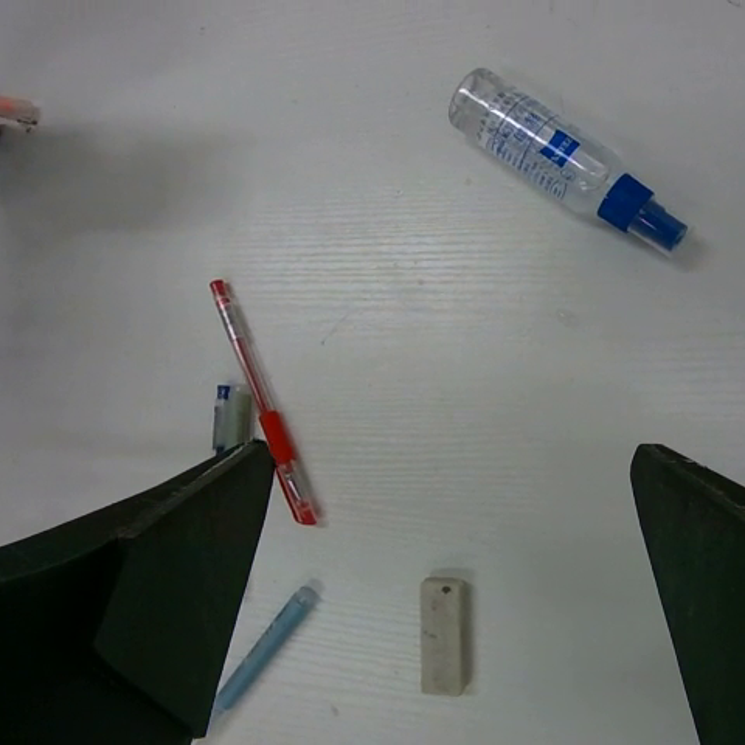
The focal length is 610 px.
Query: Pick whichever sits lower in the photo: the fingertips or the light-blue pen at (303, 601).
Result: The light-blue pen at (303, 601)
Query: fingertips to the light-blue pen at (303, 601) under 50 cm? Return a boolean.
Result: True
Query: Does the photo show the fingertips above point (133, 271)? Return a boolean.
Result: False
